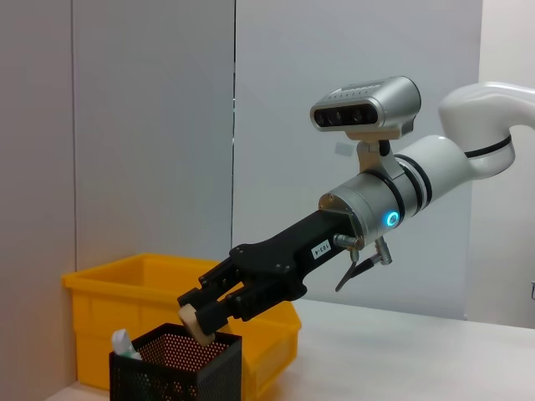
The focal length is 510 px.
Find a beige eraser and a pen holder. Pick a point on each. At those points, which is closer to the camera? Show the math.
Beige eraser: at (186, 313), depth ≈ 39.3 cm
Pen holder: at (177, 369), depth ≈ 33.9 cm
Compare the depths: 33.9 < 39.3
Answer: pen holder
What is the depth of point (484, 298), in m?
2.452
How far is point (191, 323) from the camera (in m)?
0.388
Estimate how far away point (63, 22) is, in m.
0.513
